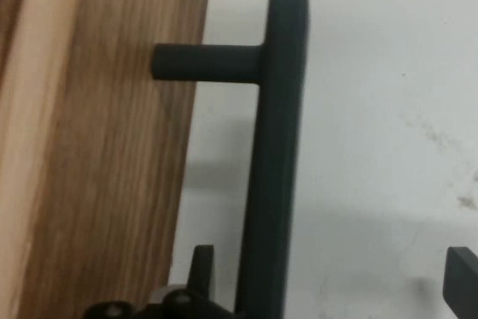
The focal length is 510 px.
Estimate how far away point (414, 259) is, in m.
0.222
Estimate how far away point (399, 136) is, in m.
0.236
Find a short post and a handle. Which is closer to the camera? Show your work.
Short post: pixel (208, 62), depth ≈ 17.8 cm
Handle: pixel (275, 159), depth ≈ 15.4 cm
Depths: 15.4 < 17.8
Closer to the camera: handle
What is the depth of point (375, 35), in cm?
25.1
